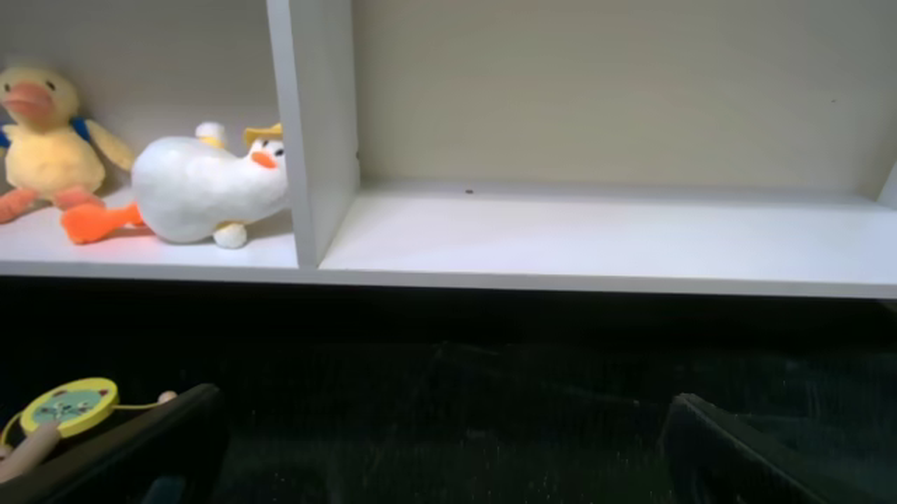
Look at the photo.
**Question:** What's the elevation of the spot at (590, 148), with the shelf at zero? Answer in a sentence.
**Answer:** Its height is 3.7 cm.

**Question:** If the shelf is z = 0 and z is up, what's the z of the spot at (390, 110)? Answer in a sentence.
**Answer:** It's 6.9 cm up.

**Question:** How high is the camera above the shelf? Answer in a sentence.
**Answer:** The camera is at 16.2 cm.

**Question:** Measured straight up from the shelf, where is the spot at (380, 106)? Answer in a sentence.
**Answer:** Its height is 7.2 cm.

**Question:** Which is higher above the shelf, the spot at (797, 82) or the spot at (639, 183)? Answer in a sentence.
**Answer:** The spot at (797, 82) is higher.

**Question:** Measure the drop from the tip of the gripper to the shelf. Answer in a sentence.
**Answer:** The drop is 8.8 cm.

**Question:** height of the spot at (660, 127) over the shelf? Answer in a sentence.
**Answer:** Its height is 6.2 cm.

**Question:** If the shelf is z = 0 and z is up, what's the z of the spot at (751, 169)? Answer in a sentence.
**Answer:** It's 2.2 cm up.

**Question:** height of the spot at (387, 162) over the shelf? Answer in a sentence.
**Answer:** It's 1.6 cm up.

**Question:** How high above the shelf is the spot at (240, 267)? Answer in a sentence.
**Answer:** It's 0.0 cm up.

